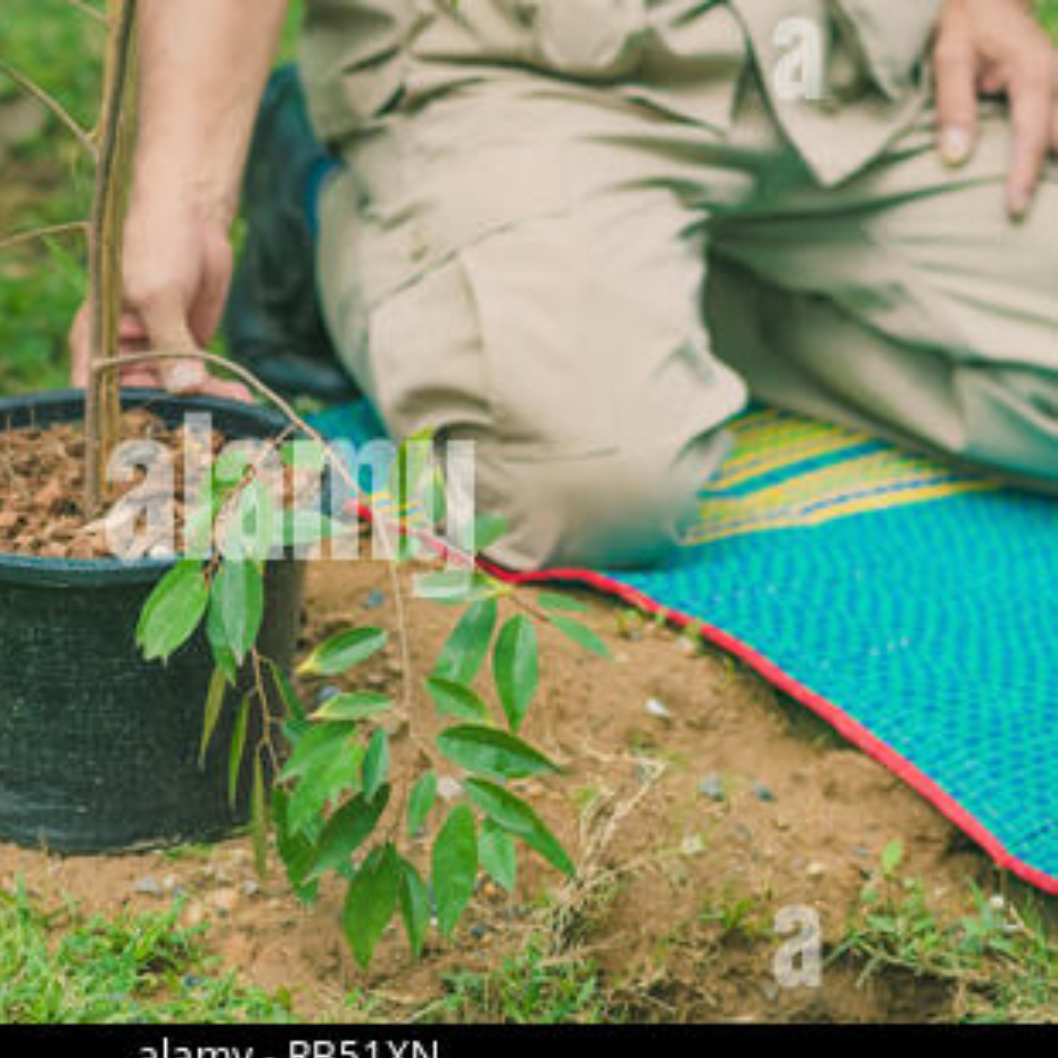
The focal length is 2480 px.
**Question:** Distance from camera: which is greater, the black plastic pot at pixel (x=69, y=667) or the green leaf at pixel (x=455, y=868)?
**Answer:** the black plastic pot

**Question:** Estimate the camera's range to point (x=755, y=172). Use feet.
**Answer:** 6.3 feet

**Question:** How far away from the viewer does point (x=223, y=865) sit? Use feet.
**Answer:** 5.0 feet

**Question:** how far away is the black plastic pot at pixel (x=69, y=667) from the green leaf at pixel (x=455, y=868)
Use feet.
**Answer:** 1.0 feet

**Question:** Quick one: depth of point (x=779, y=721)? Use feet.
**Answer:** 5.6 feet

